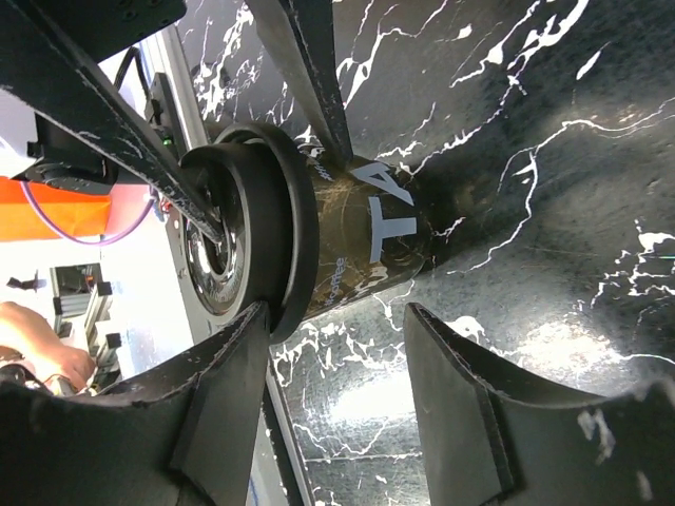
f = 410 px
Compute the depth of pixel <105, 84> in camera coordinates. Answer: 11.2 centimetres, roughly.
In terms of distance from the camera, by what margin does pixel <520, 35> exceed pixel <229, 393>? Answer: Depth difference is 7.5 centimetres.
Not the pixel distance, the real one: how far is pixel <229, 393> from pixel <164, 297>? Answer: 50.5 centimetres
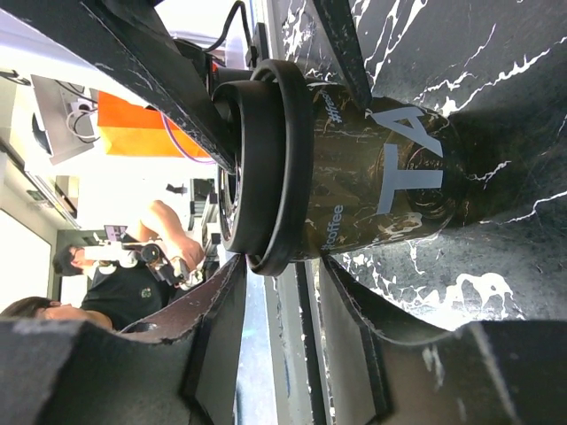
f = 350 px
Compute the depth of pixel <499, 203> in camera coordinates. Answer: 14.5 centimetres, roughly.
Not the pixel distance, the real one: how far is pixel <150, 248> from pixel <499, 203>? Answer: 85.3 centimetres
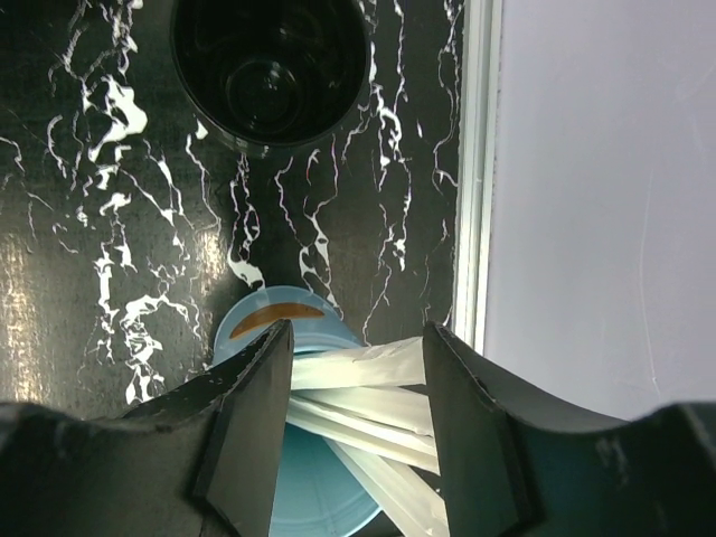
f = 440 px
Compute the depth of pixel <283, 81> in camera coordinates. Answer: 28.6 centimetres, roughly.
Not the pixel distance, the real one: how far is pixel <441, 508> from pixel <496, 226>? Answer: 29.4 centimetres
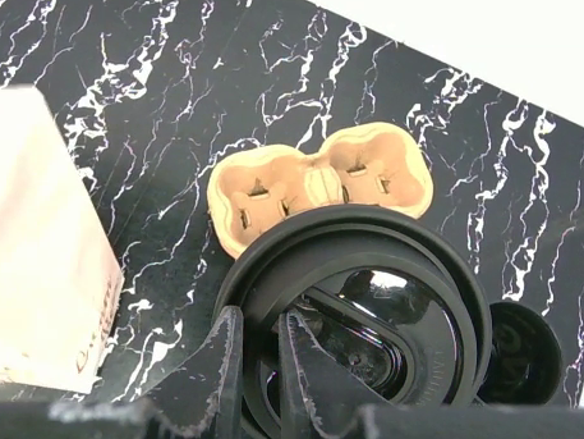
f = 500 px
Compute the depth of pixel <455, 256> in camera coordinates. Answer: 15.2 centimetres, roughly.
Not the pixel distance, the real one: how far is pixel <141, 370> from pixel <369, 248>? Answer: 38.8 centimetres
